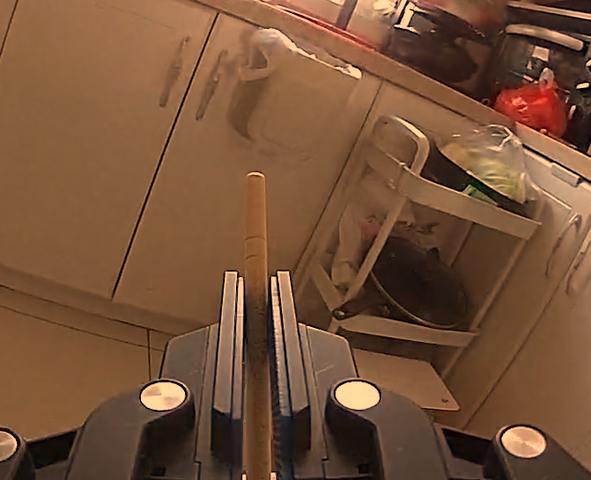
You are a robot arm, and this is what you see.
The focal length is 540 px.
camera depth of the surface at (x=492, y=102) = 1.490 m
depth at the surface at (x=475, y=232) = 1.244 m
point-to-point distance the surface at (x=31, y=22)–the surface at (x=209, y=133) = 0.408 m
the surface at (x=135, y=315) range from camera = 1.205 m
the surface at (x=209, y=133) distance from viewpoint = 1.035 m
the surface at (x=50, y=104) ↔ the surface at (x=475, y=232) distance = 0.974 m
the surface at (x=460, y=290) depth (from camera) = 1.187 m
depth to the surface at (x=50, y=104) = 0.932 m
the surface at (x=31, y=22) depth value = 0.851 m
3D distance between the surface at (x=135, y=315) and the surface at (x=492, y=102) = 1.143 m
